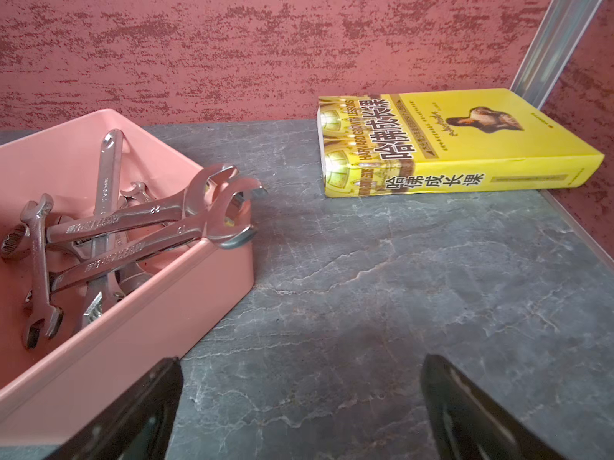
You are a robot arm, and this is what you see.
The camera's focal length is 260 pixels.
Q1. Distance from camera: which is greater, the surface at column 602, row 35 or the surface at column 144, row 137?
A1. The surface at column 602, row 35.

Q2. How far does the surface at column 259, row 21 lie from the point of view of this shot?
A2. 13.3 inches.

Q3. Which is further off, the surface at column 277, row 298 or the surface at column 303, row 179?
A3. The surface at column 303, row 179.

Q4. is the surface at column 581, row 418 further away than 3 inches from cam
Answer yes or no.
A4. Yes.

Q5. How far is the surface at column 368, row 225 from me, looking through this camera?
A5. 10.4 inches.

